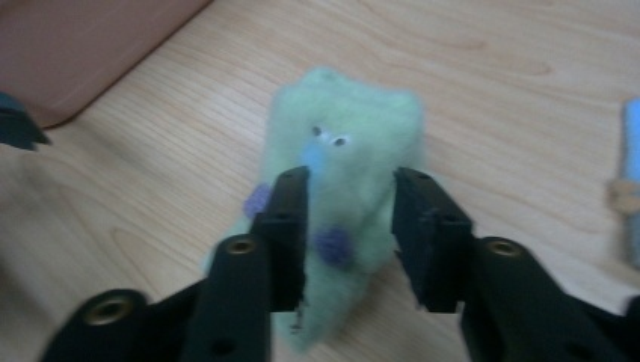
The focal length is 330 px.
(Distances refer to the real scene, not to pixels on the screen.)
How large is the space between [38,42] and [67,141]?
58 millimetres

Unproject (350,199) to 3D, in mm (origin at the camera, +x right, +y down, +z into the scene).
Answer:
(9, 6, 99)

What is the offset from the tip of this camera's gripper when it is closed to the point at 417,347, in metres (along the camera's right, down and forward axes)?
(0.033, 0.065, 0.028)

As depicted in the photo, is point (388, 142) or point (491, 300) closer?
point (491, 300)

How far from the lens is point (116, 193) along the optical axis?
0.185 meters

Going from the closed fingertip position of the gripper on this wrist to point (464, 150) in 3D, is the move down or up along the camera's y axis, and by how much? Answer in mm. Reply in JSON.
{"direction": "up", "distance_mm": 24}

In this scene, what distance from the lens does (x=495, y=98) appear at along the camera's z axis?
0.196 metres

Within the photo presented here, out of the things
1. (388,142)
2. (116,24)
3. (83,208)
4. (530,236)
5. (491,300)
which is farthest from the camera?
(116,24)

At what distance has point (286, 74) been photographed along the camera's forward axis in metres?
0.216

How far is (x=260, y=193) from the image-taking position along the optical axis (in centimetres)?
13.4

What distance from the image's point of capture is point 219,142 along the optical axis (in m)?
0.196

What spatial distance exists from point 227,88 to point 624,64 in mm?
248

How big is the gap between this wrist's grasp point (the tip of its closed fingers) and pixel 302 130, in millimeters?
29

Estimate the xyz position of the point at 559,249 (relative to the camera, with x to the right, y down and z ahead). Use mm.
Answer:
(113, 33, 154)

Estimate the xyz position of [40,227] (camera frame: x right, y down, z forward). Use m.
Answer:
(-0.154, 0.026, 0.179)

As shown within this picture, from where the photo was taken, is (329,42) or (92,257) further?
(329,42)

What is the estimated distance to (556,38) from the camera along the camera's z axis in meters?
0.215

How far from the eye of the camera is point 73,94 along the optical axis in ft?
0.663

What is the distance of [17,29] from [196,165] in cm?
10.7

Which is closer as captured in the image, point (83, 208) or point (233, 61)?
point (83, 208)

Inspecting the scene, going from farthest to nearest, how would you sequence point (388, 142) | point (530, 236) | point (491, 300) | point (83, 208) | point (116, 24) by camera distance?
point (116, 24) → point (83, 208) → point (530, 236) → point (388, 142) → point (491, 300)

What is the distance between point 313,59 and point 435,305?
0.606 feet

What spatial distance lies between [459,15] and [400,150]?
177 mm

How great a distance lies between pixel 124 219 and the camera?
0.177 m

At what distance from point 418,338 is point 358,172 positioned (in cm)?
8.7

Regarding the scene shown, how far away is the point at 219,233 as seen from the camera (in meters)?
0.170

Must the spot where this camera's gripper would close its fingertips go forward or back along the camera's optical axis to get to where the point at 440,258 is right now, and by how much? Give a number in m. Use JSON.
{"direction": "back", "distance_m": 0.040}
